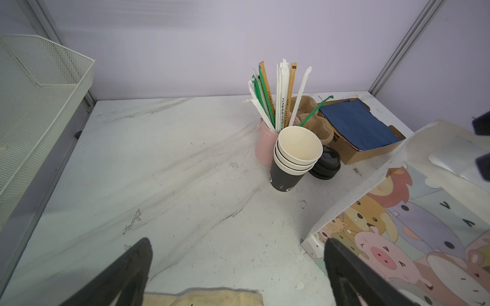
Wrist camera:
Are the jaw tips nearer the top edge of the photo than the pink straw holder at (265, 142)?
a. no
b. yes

a

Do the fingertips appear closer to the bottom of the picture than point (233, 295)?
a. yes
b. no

b

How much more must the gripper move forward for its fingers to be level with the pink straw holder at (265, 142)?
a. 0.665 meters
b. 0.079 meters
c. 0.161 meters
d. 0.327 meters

d

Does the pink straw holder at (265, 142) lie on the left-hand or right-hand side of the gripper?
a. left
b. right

b

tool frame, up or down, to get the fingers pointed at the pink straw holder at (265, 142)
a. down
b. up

a

